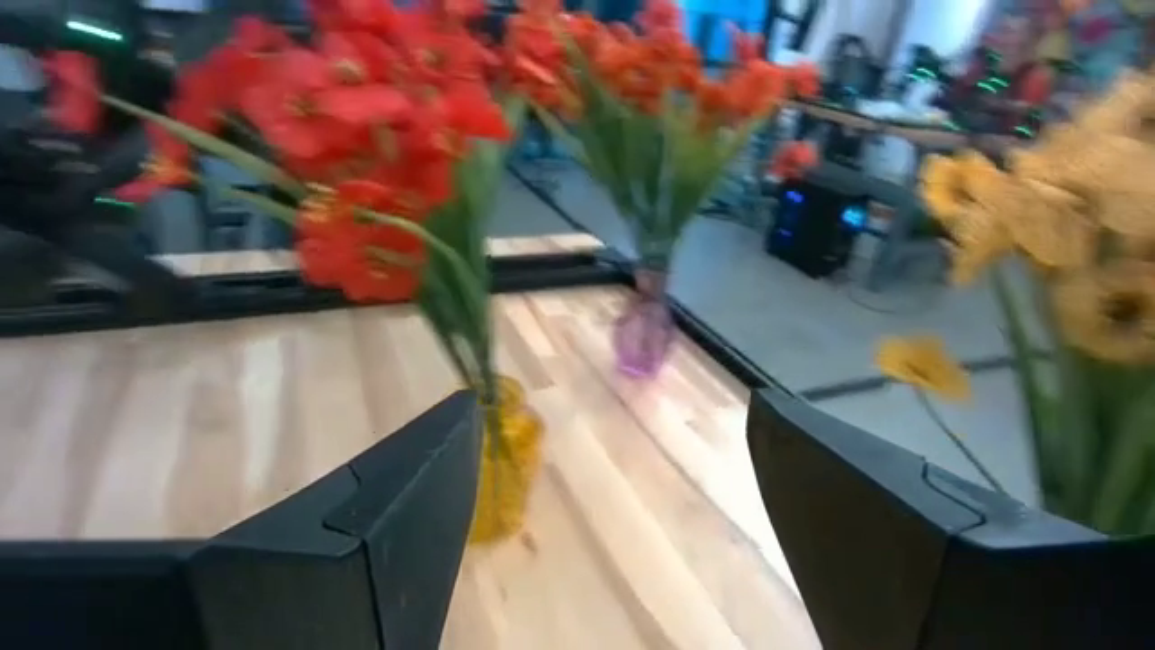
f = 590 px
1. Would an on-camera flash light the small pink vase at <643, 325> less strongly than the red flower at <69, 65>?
Yes
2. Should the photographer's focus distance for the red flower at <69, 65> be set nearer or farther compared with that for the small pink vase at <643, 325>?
Nearer
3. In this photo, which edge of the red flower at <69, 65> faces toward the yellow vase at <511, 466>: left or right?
Right
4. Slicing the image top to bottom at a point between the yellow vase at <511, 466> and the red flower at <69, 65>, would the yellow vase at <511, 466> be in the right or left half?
Right
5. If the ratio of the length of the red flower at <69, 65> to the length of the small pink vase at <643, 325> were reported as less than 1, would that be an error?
No
